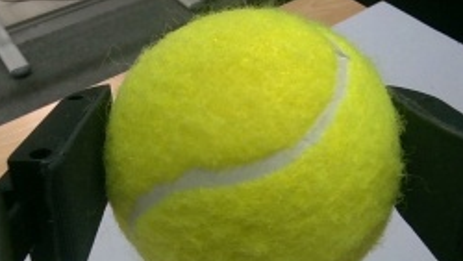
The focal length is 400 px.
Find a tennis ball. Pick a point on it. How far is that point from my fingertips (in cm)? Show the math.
Where the fingertips would meet: pixel (237, 130), depth ≈ 10.8 cm
Tennis ball: pixel (254, 167), depth ≈ 7.6 cm
Ahead = object depth - fingertip depth = 7.6 - 10.8 = -3.2 cm
Right of the fingertips ≈ 0.2 cm
Down from the fingertips ≈ 0.8 cm
Straight-line distance = sqrt(ahead^2 + right^2 + down^2) = sqrt((-3.2)^2 + 0.2^2 + 0.8^2) = 3.3 cm
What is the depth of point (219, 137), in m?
0.077
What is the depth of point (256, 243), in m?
0.078
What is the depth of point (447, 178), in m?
0.084
